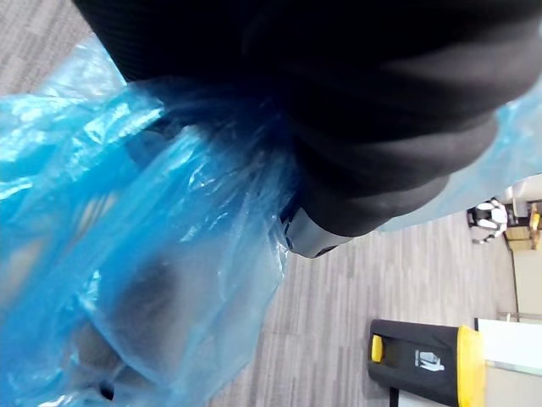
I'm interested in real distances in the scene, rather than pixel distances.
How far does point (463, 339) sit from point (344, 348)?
0.493m

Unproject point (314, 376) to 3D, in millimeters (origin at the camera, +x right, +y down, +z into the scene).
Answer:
(145, 652, 1021)

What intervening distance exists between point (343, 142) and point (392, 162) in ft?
0.046

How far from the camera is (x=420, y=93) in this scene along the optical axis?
0.054 metres

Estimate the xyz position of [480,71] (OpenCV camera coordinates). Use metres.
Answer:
(0.040, -0.028, 0.051)

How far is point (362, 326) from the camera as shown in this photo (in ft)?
4.307

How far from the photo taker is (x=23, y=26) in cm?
50.8

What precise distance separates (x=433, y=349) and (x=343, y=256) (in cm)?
54.9

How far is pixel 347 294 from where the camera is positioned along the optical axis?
4.081ft

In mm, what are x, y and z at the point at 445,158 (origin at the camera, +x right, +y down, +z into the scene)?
(45, -14, 68)

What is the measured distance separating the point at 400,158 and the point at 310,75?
0.031 meters

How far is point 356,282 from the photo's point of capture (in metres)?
1.315

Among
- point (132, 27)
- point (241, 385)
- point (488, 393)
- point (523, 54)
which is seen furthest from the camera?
point (488, 393)

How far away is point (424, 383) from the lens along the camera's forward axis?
44.03 inches

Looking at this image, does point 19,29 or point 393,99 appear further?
point 19,29

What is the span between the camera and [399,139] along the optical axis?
0.212ft

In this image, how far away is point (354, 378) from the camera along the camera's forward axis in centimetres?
121.5

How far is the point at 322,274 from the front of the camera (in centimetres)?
111.4

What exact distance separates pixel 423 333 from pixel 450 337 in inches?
4.59

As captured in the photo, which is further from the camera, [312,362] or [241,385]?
[312,362]

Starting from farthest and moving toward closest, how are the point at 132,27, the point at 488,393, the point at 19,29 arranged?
the point at 488,393
the point at 19,29
the point at 132,27

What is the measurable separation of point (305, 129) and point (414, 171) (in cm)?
3.2

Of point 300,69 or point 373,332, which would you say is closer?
point 300,69
